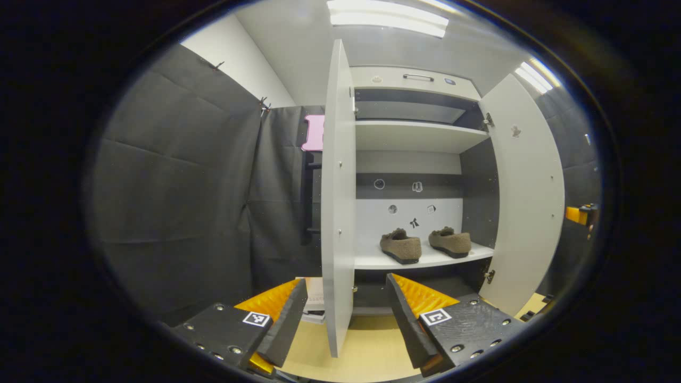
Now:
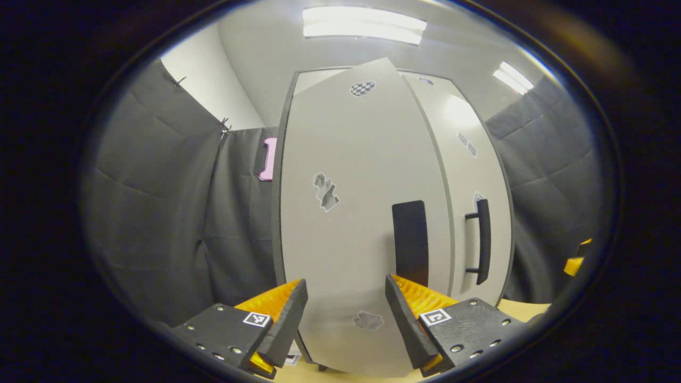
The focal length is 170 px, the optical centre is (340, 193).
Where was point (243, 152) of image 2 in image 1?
[285, 127]
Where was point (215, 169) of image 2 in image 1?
[259, 143]
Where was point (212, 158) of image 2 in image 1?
[255, 132]
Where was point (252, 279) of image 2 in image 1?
[290, 239]
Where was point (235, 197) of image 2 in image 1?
[279, 165]
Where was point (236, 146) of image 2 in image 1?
[277, 121]
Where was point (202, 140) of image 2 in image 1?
[245, 117]
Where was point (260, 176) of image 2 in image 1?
[303, 147]
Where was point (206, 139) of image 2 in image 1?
[249, 116]
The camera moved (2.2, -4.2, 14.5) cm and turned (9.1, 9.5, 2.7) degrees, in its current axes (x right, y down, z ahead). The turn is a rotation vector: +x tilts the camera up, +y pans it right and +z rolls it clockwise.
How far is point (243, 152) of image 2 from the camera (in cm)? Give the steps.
In image 1: (285, 127)
Lens distortion: too large to triangulate
Estimated depth ≈ 88.4 cm
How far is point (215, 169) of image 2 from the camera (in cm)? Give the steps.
In image 1: (259, 143)
Lens distortion: too large to triangulate
Estimated depth ≈ 82.0 cm
